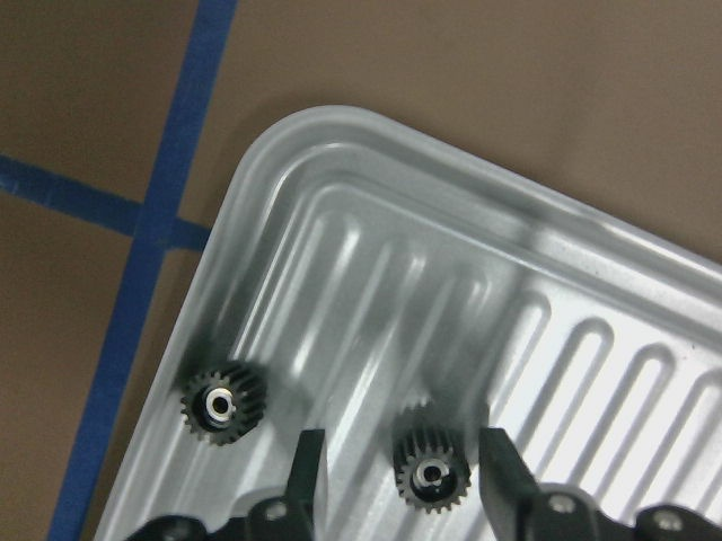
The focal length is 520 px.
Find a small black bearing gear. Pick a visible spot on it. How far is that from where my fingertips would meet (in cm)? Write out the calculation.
Where the fingertips would meet: at (401, 459), depth ≈ 16.0 cm
Small black bearing gear: at (223, 399), depth ≈ 14.9 cm
Ahead = object depth - fingertip depth = 14.9 - 16.0 = -1.1 cm
Right of the fingertips ≈ -5.1 cm
Down from the fingertips ≈ -2.1 cm
Total distance = sqrt(ahead^2 + right^2 + down^2) = sqrt((-1.1)^2 + (-5.1)^2 + (-2.1)^2) = 5.6 cm
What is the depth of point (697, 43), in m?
0.143
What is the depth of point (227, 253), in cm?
14.4
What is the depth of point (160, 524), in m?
0.103
